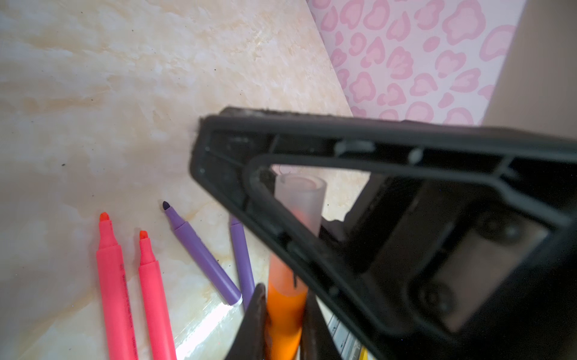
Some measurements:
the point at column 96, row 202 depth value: 16 centimetres
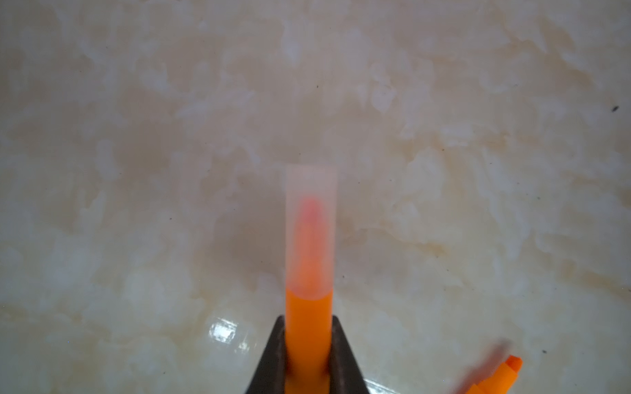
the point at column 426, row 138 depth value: 15 centimetres
